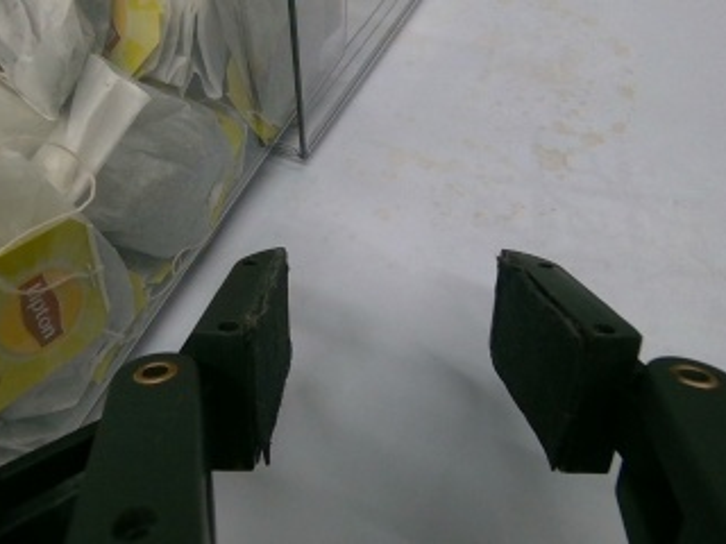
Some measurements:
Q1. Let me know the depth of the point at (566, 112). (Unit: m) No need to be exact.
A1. approximately 0.17 meters

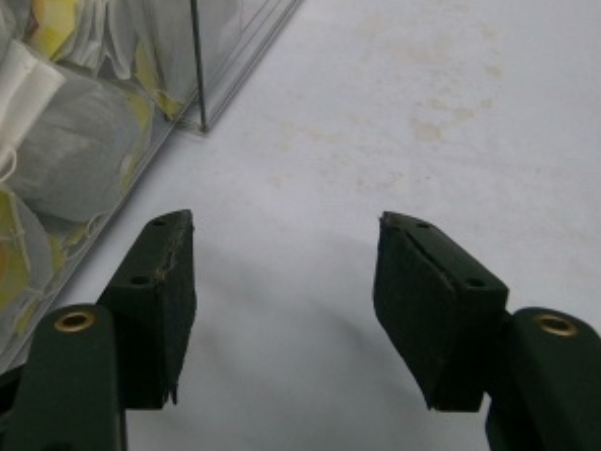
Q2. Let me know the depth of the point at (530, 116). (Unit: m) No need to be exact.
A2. approximately 0.18 meters

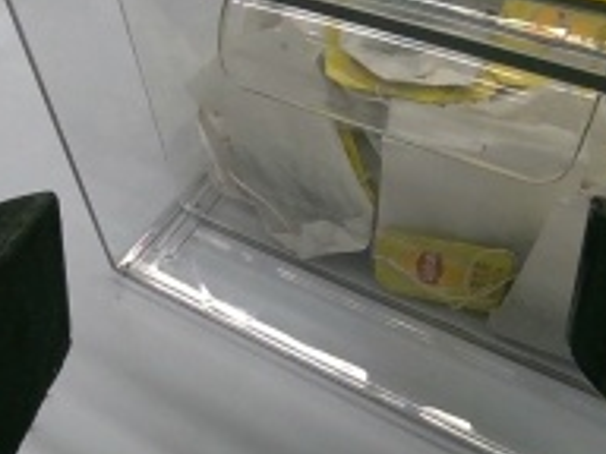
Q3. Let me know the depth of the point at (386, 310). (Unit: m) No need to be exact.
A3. approximately 0.19 meters

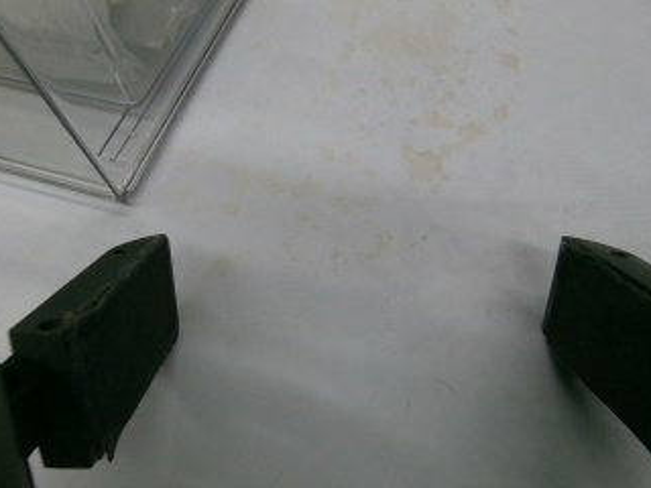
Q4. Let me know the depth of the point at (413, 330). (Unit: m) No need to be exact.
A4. approximately 0.10 meters

